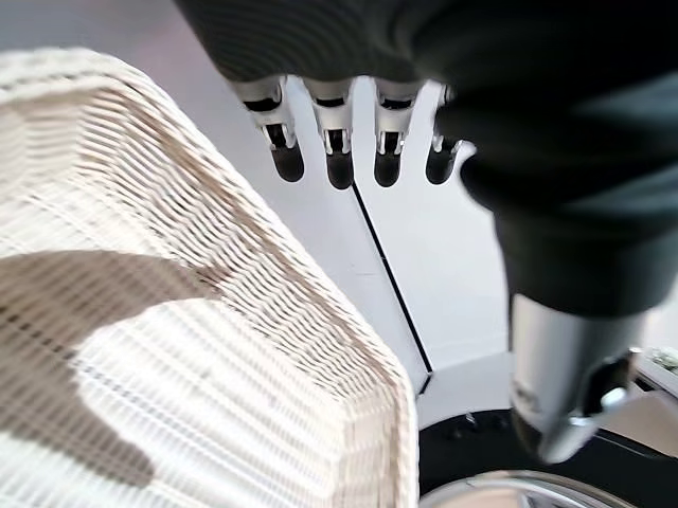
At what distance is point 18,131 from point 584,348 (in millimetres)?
246

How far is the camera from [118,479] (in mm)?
188

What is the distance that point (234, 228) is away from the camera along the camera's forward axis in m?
0.24

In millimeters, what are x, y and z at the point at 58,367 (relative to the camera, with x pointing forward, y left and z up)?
(183, 159, -52)

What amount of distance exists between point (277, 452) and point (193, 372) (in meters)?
0.10

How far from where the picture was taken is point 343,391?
0.33 meters

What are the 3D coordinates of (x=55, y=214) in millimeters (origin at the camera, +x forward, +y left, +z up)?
(199, 174, 35)

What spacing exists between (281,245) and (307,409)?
0.16m

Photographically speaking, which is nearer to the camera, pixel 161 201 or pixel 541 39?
pixel 541 39

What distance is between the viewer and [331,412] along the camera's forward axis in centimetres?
32.5

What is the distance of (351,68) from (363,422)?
31.0 cm

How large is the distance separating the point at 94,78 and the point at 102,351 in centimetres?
15.3

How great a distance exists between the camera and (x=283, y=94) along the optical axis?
11.8cm

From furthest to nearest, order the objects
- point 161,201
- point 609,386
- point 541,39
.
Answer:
point 161,201, point 609,386, point 541,39

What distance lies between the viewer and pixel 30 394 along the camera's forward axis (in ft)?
0.56

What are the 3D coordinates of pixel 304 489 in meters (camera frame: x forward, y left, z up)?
(0.279, 0.035, -0.182)

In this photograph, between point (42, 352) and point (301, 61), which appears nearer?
point (301, 61)

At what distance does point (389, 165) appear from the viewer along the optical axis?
16.5cm

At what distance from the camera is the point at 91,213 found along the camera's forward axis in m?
0.21

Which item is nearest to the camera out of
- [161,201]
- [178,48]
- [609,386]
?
[609,386]

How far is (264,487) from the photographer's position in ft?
0.84

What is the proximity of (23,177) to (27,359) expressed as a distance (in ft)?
0.33

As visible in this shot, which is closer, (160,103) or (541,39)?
(541,39)
